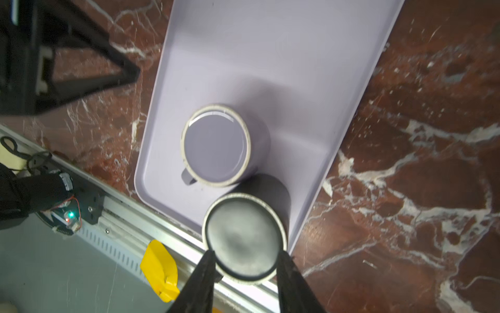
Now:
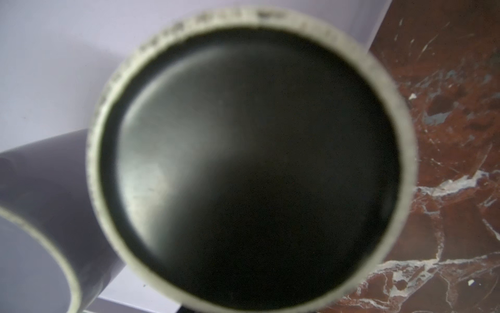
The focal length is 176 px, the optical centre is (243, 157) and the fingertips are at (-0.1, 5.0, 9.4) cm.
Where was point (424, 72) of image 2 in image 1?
[436, 48]
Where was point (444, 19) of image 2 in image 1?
[444, 16]
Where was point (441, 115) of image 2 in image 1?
[458, 75]
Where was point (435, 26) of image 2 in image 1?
[438, 21]
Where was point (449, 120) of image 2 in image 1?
[466, 79]
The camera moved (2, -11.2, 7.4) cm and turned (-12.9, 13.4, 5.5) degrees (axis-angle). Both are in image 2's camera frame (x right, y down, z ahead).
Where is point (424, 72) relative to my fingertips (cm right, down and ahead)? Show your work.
Match in image 1: (436, 48)
Lens distortion: small, but non-square pixels can throw off triangulation
Depth: about 12.0 cm
Right of the camera: about 12.4 cm
Down from the camera: about -5.4 cm
From the fingertips = (right, down, depth) - fingertips = (12.4, -5.4, 12.0) - (-0.1, 5.0, 9.4) = (12.5, -10.4, 2.6) cm
If I closed now, would that point be between the fingertips? no
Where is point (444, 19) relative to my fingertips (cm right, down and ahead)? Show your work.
Match in image 1: (444, 16)
Lens distortion: small
Without the rotation = (444, 16) rotated by (12.9, -13.4, -5.5) degrees = (384, -39)
Disparity in x = 384 - 444 = -60 px
Pixels from centre = 384 - 243 = 141 px
Depth = (focal length * move right - pixels from centre * move ahead) / disparity = (176 * 2 - 141 * 7.4) / (-60) = (352 - 1043.4) / (-60) = -691.4 / (-60) = 11.5 cm
Right of the camera: about 13.1 cm
Down from the camera: about -8.5 cm
From the fingertips = (right, down, depth) - fingertips = (13.1, -8.5, 11.5) - (-0.1, 5.0, 9.4) = (13.2, -13.5, 2.1) cm
If I closed now, would that point be between the fingertips? no
